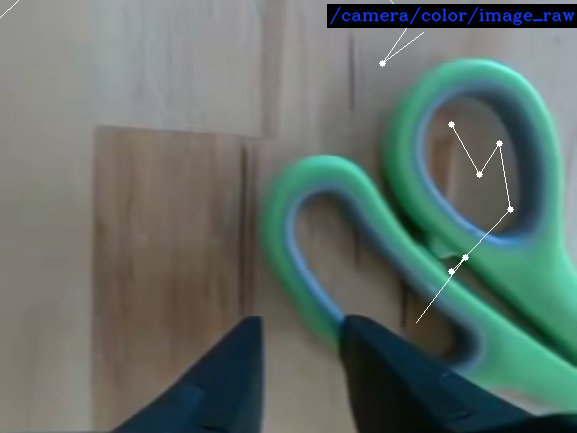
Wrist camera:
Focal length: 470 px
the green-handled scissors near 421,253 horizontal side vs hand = right
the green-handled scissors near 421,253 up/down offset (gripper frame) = up: 2 cm
